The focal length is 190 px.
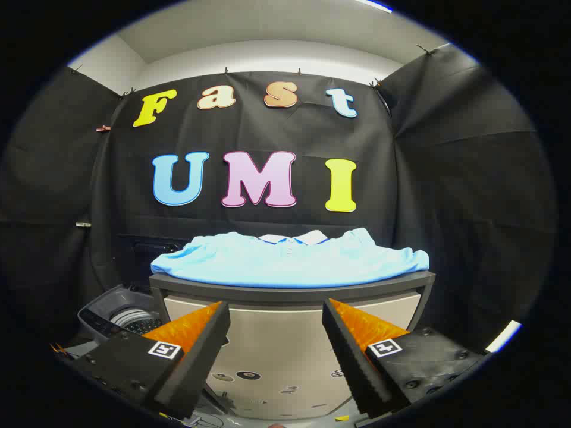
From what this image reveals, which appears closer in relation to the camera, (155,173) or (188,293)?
(188,293)

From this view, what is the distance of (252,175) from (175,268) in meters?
0.768

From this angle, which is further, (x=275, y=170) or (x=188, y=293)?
(x=275, y=170)

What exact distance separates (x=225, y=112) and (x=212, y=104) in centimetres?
12.4

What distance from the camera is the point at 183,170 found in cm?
88.1

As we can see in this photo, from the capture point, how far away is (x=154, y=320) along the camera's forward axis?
456 millimetres

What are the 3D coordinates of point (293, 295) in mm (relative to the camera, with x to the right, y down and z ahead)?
(9, 101, 195)

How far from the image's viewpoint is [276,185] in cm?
92.2

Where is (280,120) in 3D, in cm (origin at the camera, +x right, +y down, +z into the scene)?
(-2.2, -57.7, 93.5)

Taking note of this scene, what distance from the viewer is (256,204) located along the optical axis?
91.6 cm

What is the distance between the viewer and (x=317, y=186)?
93.1cm

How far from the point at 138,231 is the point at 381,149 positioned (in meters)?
1.414

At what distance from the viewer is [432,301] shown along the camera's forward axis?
61.4 cm

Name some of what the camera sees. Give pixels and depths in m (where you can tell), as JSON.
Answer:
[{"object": "washing machine", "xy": [121, 318]}, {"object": "dark-topped cabinet", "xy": [291, 294], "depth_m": 0.195}, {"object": "light blue shirt", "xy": [288, 262]}, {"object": "white strip", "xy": [505, 336]}]

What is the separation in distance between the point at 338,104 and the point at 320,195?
2.121 feet

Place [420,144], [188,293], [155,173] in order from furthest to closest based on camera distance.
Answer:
[155,173] → [420,144] → [188,293]

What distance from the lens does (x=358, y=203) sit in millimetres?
935

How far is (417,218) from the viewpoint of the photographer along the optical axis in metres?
0.797
